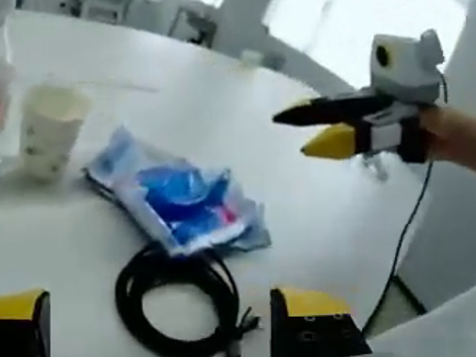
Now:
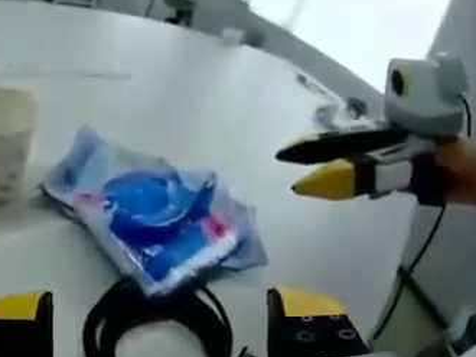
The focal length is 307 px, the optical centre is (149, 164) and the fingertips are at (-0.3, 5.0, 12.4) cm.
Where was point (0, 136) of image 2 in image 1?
[61, 122]
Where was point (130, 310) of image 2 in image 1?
[156, 270]
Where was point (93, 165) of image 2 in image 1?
[126, 159]
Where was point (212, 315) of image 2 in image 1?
[223, 284]
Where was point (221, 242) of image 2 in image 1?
[232, 226]
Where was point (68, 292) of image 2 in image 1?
[104, 255]
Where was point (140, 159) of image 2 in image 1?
[165, 158]
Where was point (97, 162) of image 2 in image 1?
[130, 157]
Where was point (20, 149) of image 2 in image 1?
[74, 136]
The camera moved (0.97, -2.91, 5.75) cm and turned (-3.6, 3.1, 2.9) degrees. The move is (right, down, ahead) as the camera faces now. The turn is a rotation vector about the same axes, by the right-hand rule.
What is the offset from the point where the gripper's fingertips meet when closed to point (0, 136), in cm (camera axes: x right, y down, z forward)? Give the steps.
Match in image 1: (61, 122)
Lens distortion: too large to triangulate
Depth ≈ 19.7 cm
Right of the camera ≈ -10.5 cm
Down from the camera ≈ -1.9 cm
Offset = (right, down, depth) − fingertips = (-10.5, -1.9, 19.7) − (-0.3, 5.0, 12.4) = (-10.2, -6.9, 7.3) cm
Would closing now pinch that exact spot? no
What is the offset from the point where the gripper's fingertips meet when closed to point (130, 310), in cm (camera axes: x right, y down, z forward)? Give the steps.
Match in image 1: (156, 270)
Lens distortion: too large to triangulate
Depth ≈ 20.5 cm
Right of the camera ≈ -1.4 cm
Down from the camera ≈ 10.6 cm
Offset = (right, down, depth) − fingertips = (-1.4, 10.6, 20.5) − (-0.3, 5.0, 12.4) = (-1.1, 5.6, 8.1) cm
Would closing now pinch that exact spot? no
